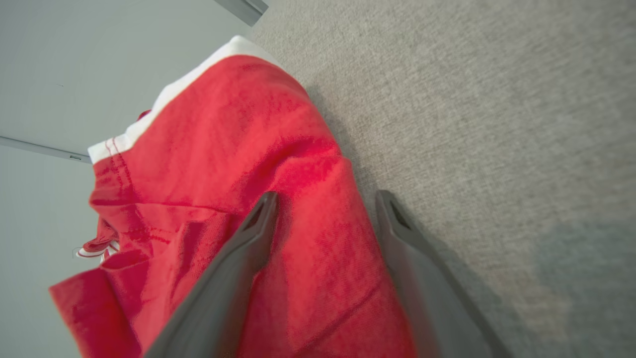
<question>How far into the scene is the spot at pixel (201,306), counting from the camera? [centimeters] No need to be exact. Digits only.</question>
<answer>6</answer>
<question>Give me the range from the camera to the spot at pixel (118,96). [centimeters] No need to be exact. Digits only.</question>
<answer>69</answer>
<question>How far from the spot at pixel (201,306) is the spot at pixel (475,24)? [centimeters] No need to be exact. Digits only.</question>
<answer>13</answer>
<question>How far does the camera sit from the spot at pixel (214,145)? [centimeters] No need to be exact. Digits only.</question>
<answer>11</answer>
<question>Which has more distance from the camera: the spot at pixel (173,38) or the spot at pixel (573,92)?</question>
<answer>spot at pixel (173,38)</answer>
